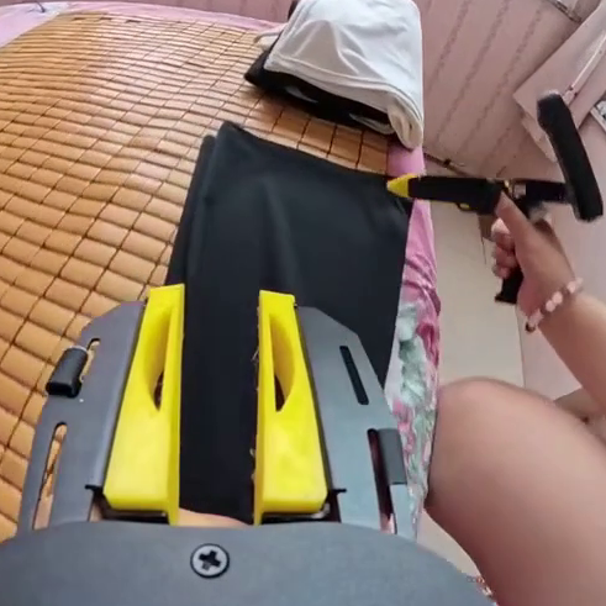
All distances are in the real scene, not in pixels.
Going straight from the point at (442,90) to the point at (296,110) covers 1.1 m.
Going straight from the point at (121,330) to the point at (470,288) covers 1.4 m.
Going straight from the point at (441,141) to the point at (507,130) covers 0.3 m.
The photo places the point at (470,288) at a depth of 1.3 m.
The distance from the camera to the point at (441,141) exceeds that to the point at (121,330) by 1.4 m.
